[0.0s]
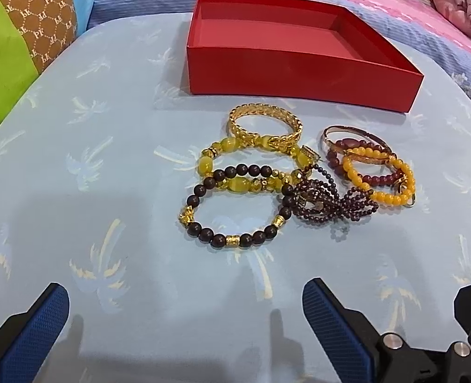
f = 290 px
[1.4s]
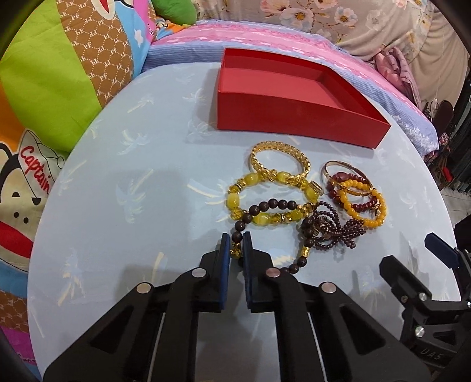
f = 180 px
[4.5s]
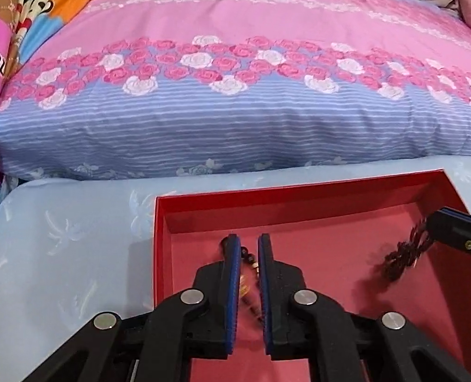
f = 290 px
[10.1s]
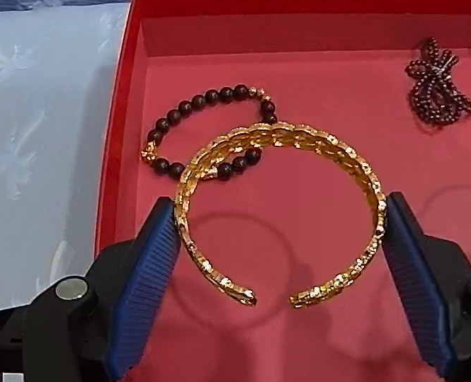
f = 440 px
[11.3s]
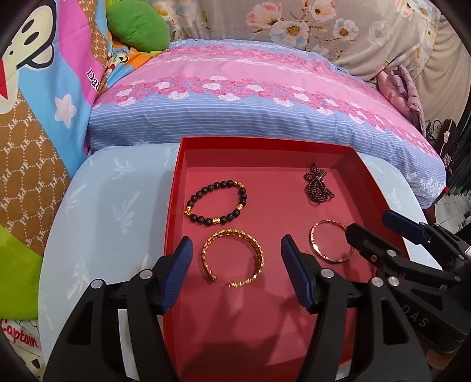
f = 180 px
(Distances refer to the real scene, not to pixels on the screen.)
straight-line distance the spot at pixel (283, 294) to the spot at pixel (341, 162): 0.210 m
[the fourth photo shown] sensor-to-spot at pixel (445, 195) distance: 0.207 m
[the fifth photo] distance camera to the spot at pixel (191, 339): 0.114 m
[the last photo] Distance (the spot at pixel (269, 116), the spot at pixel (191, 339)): 0.322 m
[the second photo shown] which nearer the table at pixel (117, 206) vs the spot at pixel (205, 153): The table at pixel (117, 206)
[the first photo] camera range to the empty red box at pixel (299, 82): 0.248 m
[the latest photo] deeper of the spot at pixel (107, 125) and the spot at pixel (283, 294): The spot at pixel (107, 125)
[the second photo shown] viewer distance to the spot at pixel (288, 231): 0.139 m
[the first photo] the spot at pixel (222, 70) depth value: 0.236 m
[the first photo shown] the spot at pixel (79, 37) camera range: 0.379 m
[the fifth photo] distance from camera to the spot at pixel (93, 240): 0.155 m
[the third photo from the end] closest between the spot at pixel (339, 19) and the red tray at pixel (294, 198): The red tray at pixel (294, 198)
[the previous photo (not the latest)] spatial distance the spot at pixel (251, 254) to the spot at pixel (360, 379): 0.074 m
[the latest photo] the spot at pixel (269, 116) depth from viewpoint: 0.286 m
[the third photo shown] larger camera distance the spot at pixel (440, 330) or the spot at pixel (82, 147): The spot at pixel (82, 147)
